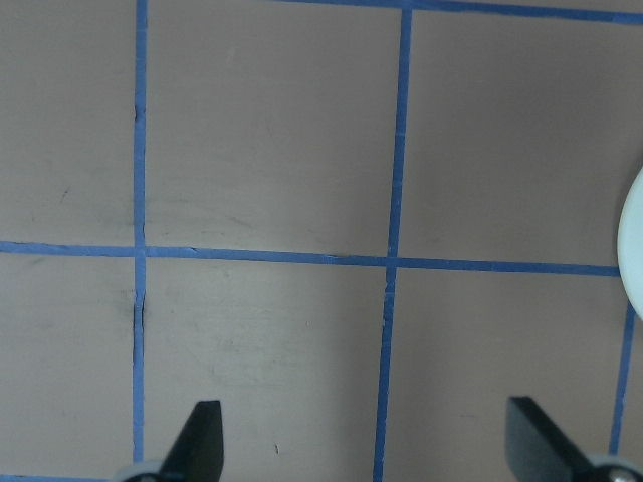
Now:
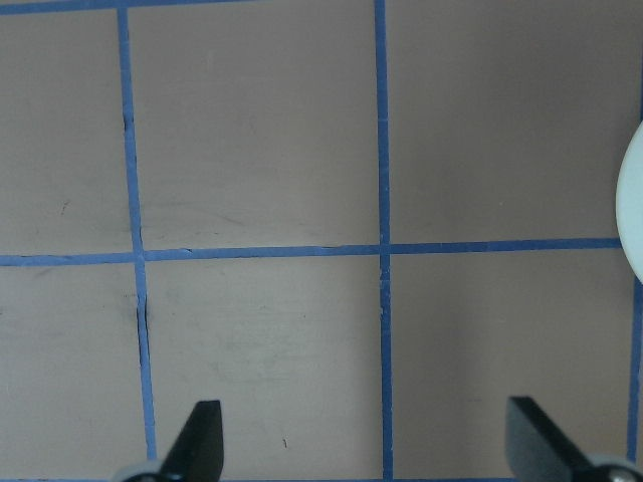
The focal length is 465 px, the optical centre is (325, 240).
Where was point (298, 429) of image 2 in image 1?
[291, 435]
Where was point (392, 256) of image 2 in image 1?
[398, 269]
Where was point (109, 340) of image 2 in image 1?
[101, 336]
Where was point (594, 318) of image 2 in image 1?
[586, 342]
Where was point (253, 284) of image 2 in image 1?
[257, 288]
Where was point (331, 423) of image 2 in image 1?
[324, 431]
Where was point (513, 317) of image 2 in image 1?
[511, 337]
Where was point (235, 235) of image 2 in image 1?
[242, 237]
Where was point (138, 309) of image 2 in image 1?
[135, 306]
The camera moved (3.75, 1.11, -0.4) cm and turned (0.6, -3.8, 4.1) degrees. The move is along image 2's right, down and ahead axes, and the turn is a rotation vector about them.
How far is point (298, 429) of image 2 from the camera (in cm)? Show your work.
Same point in image 1: (291, 435)
Lens distortion: small
Corrected for the turn = (291, 435) rotated by (-0.6, 3.8, -4.1) degrees = (336, 441)
Disparity in x = 336 - 298 = 38 px
Pixels from centre = 336 - 325 = 11 px
Depth = (focal length * move right - pixels from centre * move ahead) / disparity = (465 * 3.75 - 11 * (-0.4)) / 38 = (1743.75 - (-4.4)) / 38 = 1748.15 / 38 = 46.0 cm
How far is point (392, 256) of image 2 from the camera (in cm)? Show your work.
Same point in image 1: (398, 269)
Lens distortion: small
Corrected for the turn = (398, 269) rotated by (-0.6, 3.8, -4.1) degrees = (432, 268)
Disparity in x = 432 - 392 = 40 px
Pixels from centre = 432 - 325 = 107 px
Depth = (focal length * move right - pixels from centre * move ahead) / disparity = (465 * 3.75 - 107 * (-0.4)) / 40 = (1743.75 - (-42.8)) / 40 = 1786.55 / 40 = 44.7 cm
